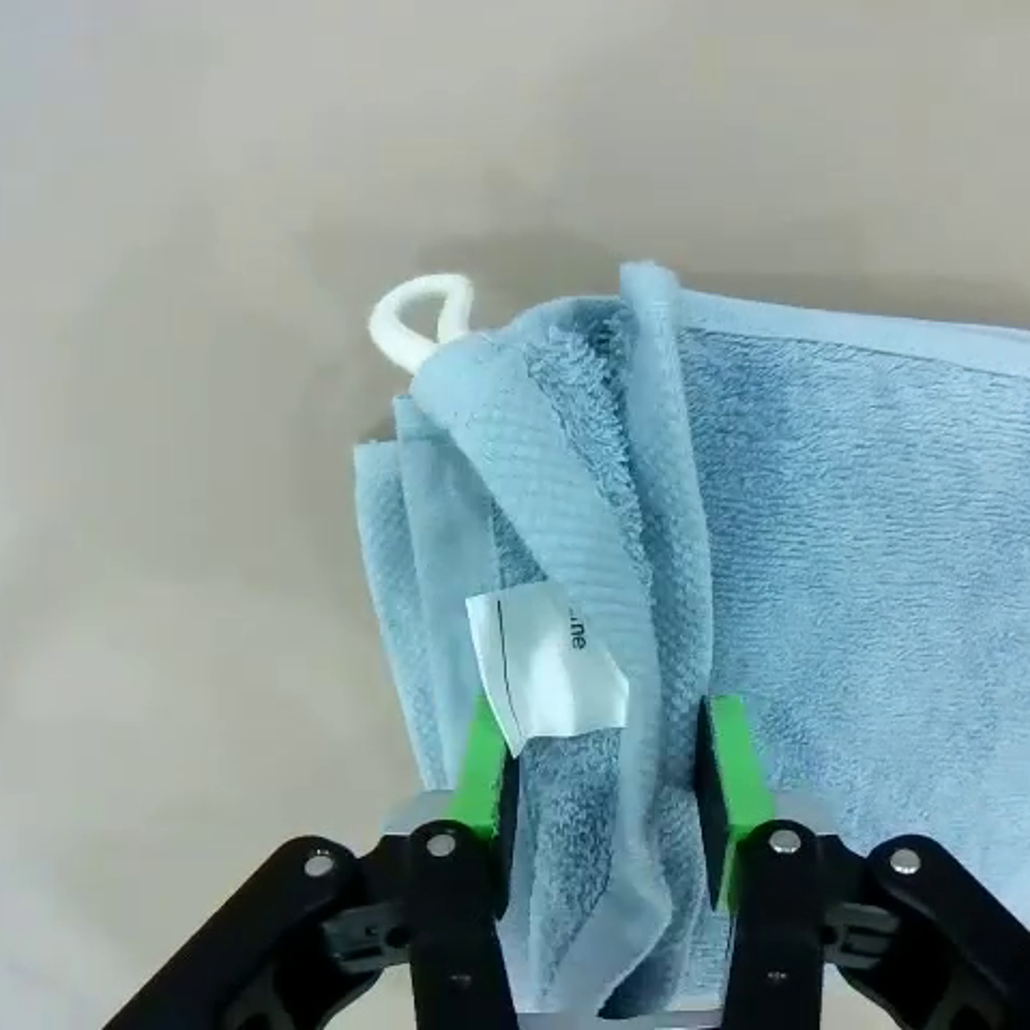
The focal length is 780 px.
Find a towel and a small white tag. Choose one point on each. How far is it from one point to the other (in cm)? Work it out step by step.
Towel: at (855, 524), depth ~ 14.5 cm
Small white tag: at (554, 685), depth ~ 13.7 cm
Gap in the image plane ~ 6.4 cm
Depth gap = 14.5 - 13.7 = 0.8 cm
Straight-line distance = sqrt(gap in the image plane**2 + depth gap**2) = sqrt(6.4**2 + 0.8**2) = 6.4 cm
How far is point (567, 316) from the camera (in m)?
0.127
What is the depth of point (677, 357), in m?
0.137
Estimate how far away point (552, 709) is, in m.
0.137
